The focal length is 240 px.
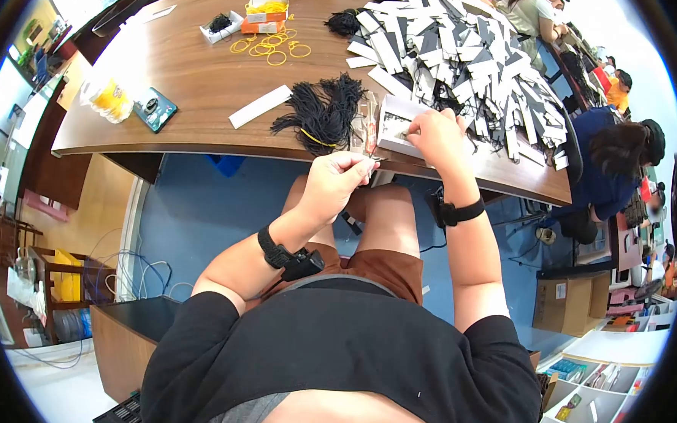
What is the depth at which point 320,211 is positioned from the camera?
11.25 inches

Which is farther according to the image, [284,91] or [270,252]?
[284,91]

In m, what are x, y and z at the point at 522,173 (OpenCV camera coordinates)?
(0.449, -0.090, 0.436)

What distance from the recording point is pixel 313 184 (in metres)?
0.290

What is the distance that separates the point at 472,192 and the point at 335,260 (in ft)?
1.161

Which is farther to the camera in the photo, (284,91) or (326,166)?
(284,91)

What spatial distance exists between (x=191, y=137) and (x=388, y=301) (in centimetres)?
43.6

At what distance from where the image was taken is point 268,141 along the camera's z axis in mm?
379

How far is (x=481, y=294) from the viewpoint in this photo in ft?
1.006

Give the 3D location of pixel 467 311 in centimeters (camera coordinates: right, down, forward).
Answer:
(20.4, 15.7, 30.5)

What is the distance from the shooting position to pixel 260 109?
0.384 meters

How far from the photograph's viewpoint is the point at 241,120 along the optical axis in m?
0.379

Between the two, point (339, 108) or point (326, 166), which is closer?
point (326, 166)

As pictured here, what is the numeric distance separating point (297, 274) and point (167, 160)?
1.210 meters

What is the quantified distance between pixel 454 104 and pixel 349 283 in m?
0.434

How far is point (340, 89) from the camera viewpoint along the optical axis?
391 millimetres

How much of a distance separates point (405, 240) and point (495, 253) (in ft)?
0.806

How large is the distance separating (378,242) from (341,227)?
584 mm

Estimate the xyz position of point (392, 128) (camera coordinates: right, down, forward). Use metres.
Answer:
(0.101, -0.154, 0.407)

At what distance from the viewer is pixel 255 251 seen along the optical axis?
12.34 inches

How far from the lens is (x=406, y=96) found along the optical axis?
41.6cm
